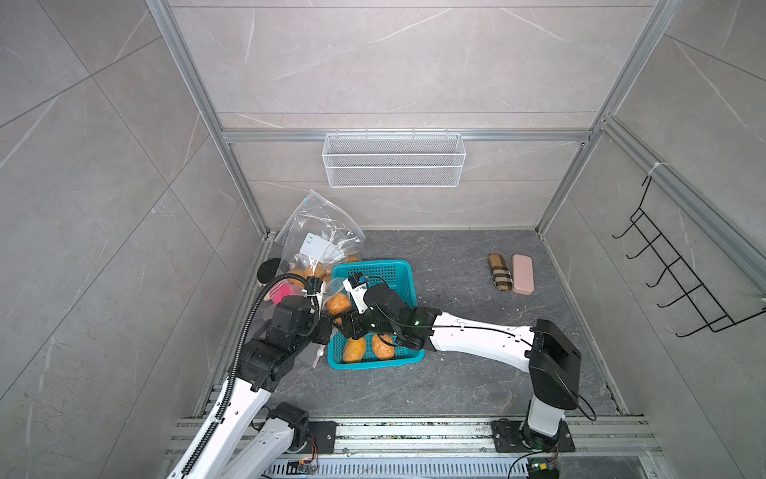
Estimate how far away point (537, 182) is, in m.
1.10
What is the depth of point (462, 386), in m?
0.84
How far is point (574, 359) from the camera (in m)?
0.49
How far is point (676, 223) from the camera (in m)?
0.70
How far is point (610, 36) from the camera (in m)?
0.75
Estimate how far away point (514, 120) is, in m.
0.92
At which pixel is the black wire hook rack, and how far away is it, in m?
(715, 319), 0.597 m
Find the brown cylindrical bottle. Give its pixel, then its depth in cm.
(502, 276), 104.8 cm
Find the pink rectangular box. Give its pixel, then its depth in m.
(523, 284), 1.031 m
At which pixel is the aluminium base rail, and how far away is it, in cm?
(398, 448), 74.3 cm
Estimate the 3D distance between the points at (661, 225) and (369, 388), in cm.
87.9
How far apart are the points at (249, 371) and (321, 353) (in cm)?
25.8
